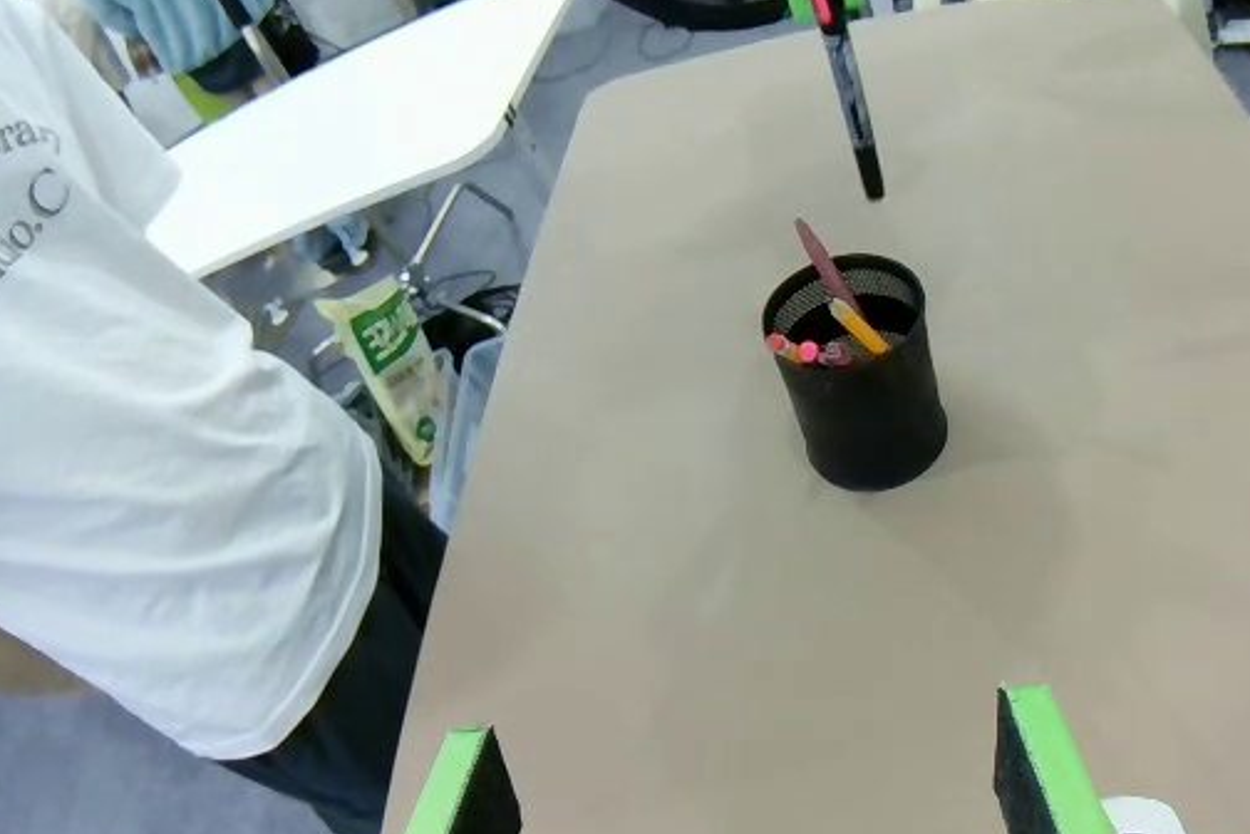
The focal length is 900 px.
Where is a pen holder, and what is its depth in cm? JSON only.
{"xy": [874, 425], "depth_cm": 44.6}
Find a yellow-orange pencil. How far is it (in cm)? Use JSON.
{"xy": [842, 311], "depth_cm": 41.9}
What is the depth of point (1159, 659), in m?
0.386
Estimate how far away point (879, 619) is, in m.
0.444
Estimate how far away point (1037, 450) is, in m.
0.474
